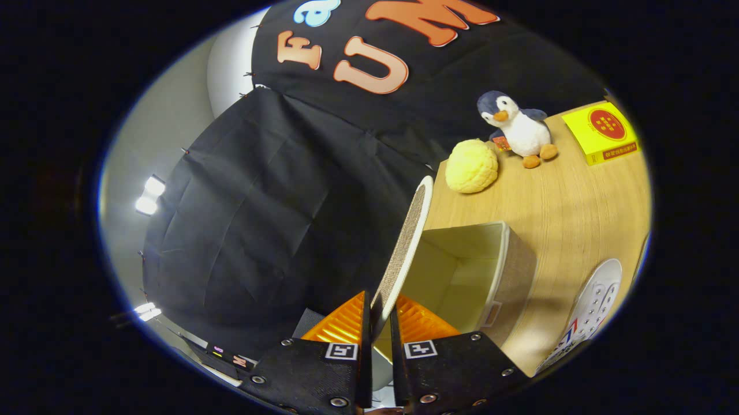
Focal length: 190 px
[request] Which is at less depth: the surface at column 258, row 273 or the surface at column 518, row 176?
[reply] surface at column 518, row 176
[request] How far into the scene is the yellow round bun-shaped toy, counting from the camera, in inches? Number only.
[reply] 16.2
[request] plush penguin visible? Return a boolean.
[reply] True
